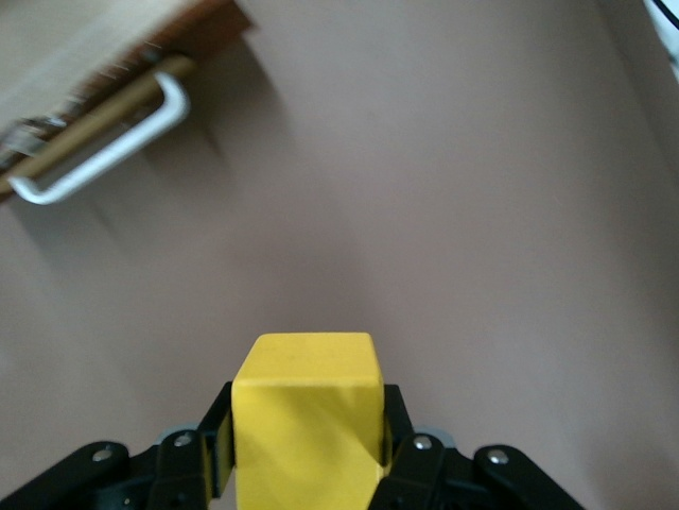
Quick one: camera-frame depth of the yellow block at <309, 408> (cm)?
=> ~13.5 centimetres
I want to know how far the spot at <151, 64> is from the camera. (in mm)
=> ~355 millimetres
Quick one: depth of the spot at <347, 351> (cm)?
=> ~16.0 centimetres
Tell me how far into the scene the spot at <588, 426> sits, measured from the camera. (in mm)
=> ~510 millimetres
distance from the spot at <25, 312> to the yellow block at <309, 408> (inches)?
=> ~22.5 inches
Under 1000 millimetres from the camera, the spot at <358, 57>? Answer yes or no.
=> yes
